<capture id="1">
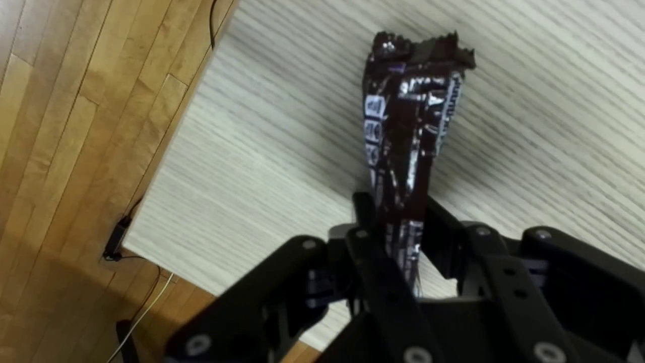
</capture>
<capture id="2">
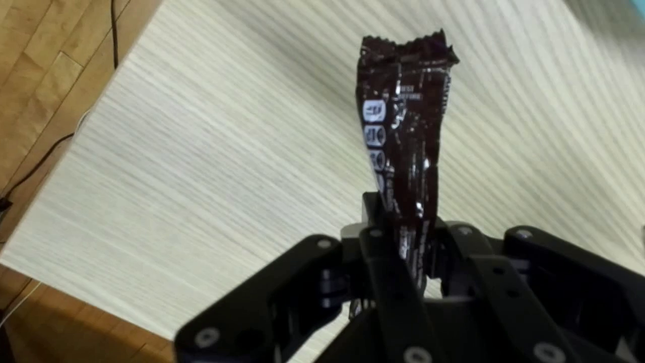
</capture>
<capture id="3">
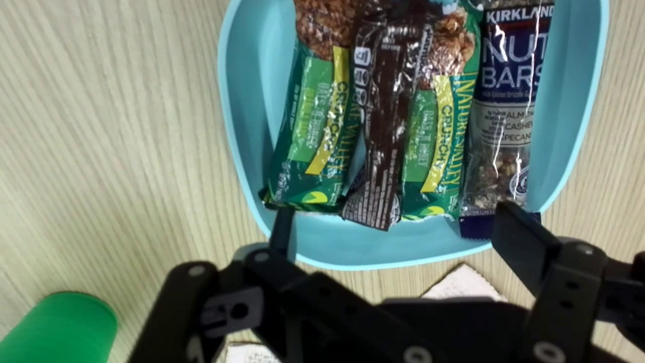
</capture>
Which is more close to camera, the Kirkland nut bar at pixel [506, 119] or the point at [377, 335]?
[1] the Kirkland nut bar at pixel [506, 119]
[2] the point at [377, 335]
[2] the point at [377, 335]
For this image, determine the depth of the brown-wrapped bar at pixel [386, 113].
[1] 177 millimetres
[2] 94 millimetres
[1] 177 millimetres
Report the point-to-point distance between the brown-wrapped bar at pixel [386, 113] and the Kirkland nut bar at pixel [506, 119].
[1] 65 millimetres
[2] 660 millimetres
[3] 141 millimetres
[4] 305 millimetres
[1] 65 millimetres
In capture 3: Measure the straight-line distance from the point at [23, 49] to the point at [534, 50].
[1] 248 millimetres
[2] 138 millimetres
[1] 248 millimetres
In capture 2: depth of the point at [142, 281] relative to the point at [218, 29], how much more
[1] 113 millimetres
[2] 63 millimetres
[2] 63 millimetres
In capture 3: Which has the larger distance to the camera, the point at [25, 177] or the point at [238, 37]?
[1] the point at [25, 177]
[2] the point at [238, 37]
[1] the point at [25, 177]
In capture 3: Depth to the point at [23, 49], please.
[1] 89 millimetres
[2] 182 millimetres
[2] 182 millimetres
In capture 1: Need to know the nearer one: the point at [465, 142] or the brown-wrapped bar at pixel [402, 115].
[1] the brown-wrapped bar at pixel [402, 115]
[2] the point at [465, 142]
[1] the brown-wrapped bar at pixel [402, 115]
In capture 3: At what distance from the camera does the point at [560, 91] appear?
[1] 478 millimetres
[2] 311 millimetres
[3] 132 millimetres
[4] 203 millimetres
[4] 203 millimetres
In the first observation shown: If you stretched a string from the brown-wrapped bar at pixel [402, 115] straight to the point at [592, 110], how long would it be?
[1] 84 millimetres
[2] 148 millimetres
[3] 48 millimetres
[1] 84 millimetres
